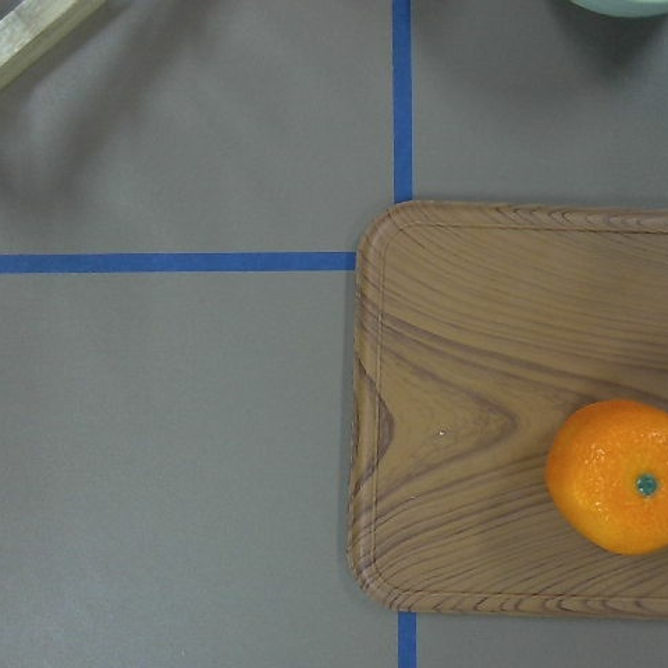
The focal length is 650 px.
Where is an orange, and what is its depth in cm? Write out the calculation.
Position in the image: (628, 476)
Endpoints: (591, 404), (662, 547)
Size in the image = sqrt((662 - 591)^2 + (547 - 404)^2) = 160 px
Real size ≈ 7.1 cm
Distance = focal length * real size / size in the image = 650 * 7.1 / 160 = 28.8 cm
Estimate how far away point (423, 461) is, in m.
0.34
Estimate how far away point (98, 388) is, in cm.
34.6
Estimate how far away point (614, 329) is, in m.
0.34
